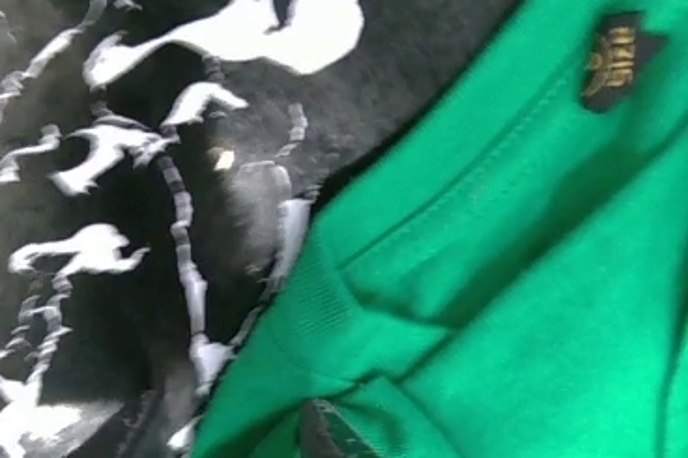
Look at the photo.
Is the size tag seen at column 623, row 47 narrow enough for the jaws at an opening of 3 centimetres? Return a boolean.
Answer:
True
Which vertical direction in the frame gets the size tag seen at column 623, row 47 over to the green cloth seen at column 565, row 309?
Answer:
down
